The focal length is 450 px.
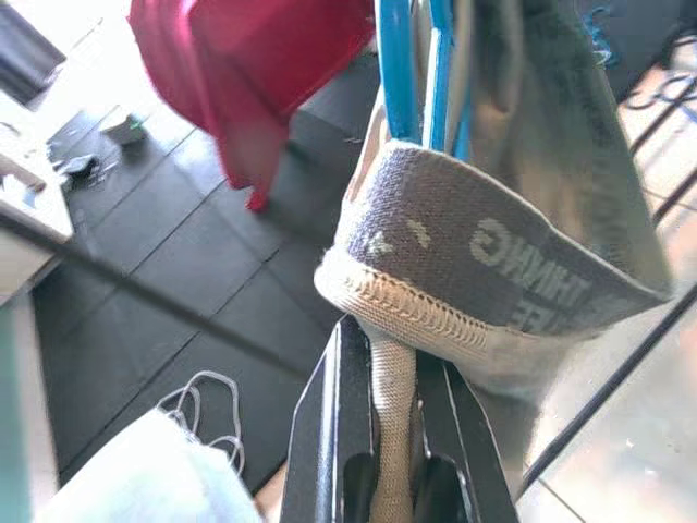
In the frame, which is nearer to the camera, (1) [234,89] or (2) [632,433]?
(2) [632,433]

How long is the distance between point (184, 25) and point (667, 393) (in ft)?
4.05

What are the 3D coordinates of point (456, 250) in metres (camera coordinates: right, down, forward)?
(0.017, -0.002, 0.075)

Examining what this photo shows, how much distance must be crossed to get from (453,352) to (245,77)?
1141 millimetres

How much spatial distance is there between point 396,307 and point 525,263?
0.098 ft

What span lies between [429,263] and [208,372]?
109.6 cm

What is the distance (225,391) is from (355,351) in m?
1.03

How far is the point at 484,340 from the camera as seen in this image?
8.6 cm

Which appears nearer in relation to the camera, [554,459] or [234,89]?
[554,459]

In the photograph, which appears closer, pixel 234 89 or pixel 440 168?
pixel 440 168

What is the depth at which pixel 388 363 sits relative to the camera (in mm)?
74

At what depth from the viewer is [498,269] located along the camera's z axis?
81 millimetres

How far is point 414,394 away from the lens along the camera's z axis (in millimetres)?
74

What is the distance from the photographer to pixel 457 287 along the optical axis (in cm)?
7.8

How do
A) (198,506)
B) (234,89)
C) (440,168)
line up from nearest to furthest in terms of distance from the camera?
(440,168)
(198,506)
(234,89)

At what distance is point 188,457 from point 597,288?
66.3 cm

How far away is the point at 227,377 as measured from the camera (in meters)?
1.04

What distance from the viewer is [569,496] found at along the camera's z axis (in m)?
0.67

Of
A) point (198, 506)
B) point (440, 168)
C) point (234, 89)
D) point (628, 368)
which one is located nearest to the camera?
point (440, 168)

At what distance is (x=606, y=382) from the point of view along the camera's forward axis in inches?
28.33

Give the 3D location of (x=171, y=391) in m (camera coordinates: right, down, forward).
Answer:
(-0.447, 0.319, 1.089)

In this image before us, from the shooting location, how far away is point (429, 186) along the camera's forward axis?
7.1 cm

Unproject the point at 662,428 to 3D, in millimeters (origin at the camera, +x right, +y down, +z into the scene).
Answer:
(461, 250, 665)
